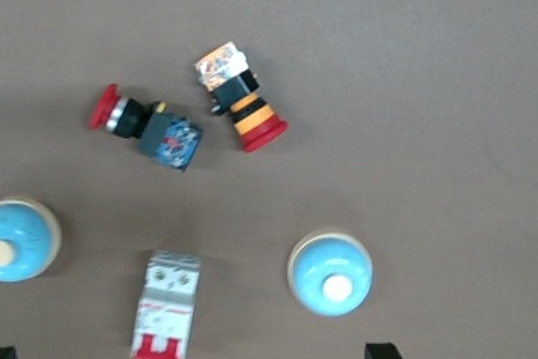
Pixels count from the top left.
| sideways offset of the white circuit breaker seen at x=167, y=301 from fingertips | Left by 3.0cm |
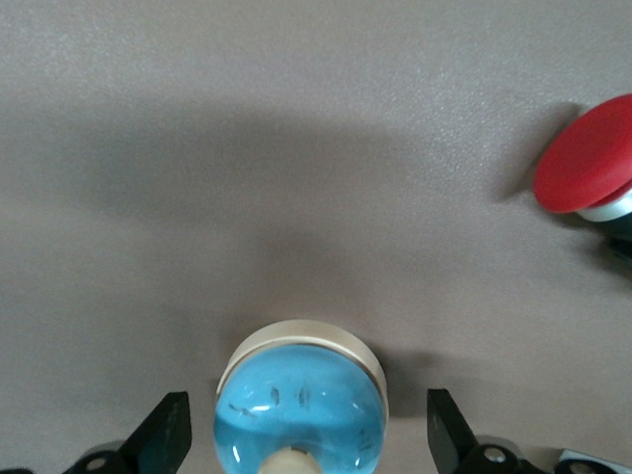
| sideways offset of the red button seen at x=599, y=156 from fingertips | Right by 8.1cm |
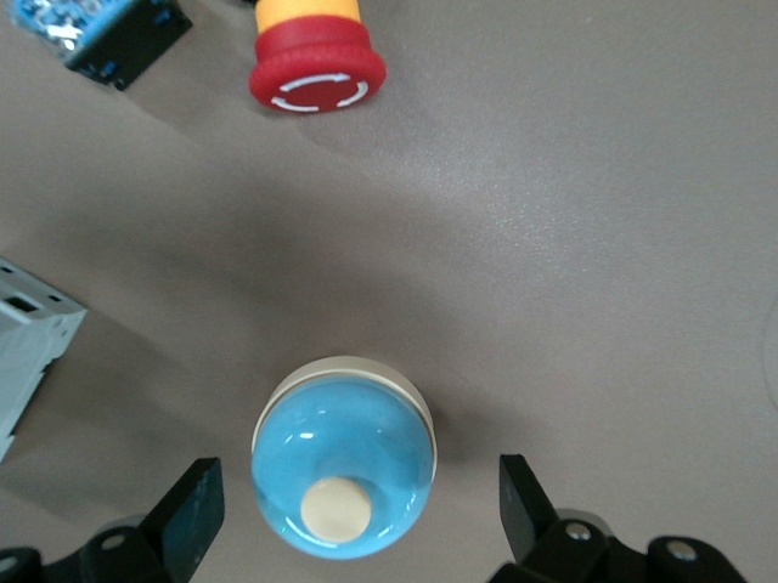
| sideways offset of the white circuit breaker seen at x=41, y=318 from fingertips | Left by 9.4cm |
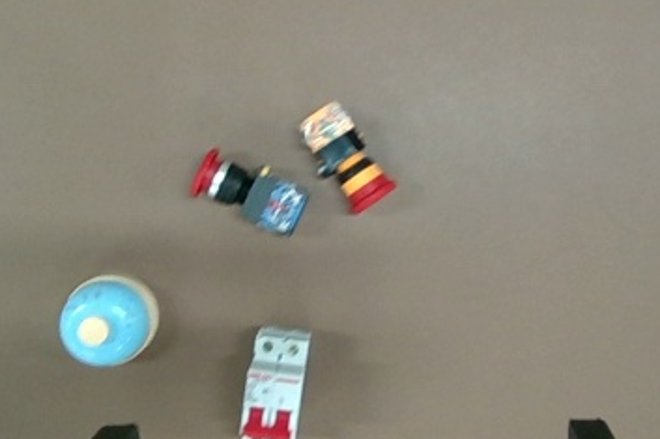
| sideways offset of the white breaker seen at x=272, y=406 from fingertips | Left by 7.1cm |
